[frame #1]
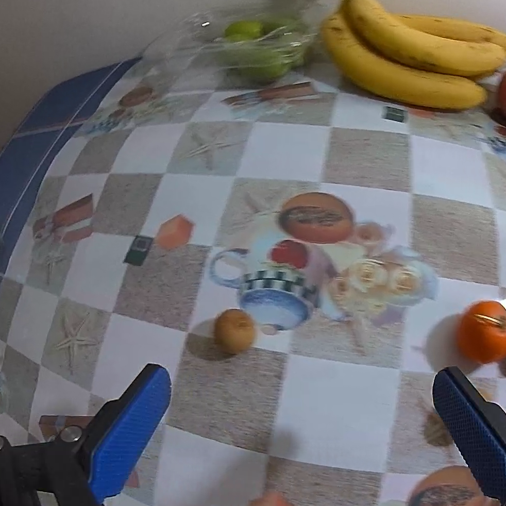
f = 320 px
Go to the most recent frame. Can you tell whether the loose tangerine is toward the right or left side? right
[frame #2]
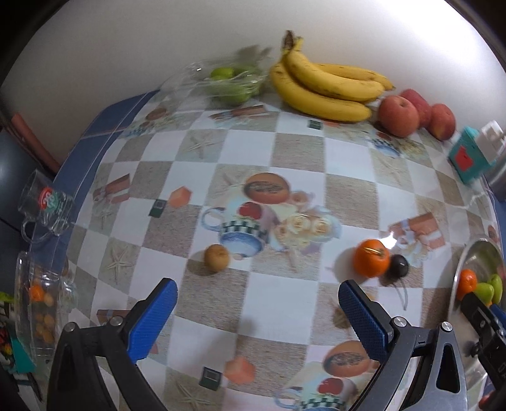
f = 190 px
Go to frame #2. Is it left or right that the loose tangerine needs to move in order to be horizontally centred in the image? left
